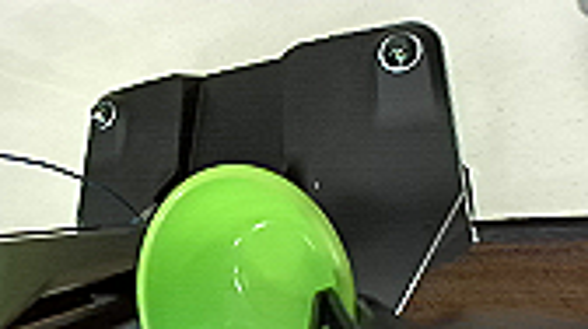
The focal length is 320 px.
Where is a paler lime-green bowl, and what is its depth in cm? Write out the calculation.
Pixel: (243, 253)
Endpoints: (145, 246), (341, 246)
Apparent size = 341 − 145 = 196 px
Physical size ≈ 10.1 cm
Distance = focal length × physical size ÷ apparent size = 320 × 10.1 ÷ 196 = 16.5 cm
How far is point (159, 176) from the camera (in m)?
0.54
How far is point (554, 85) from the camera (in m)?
0.60
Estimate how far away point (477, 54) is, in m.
0.65
